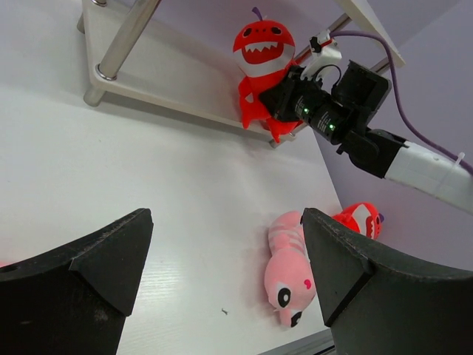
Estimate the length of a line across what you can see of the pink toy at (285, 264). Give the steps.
Physical size ≈ 18.5 cm
Edge pixels: (276, 219), (297, 323)
Size in the image = √((297 − 276)² + (323 − 219)²) = 106 px
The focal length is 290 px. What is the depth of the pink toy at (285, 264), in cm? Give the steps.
Distance from the camera = focal length × physical size / size in the image = 290 × 18.5 / 106 = 50.6 cm
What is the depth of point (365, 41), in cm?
82.5
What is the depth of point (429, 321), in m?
0.056
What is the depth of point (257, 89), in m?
0.565
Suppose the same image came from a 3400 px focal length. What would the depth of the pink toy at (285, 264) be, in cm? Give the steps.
Distance from the camera = focal length × physical size / size in the image = 3400 × 18.5 / 106 = 593.4 cm
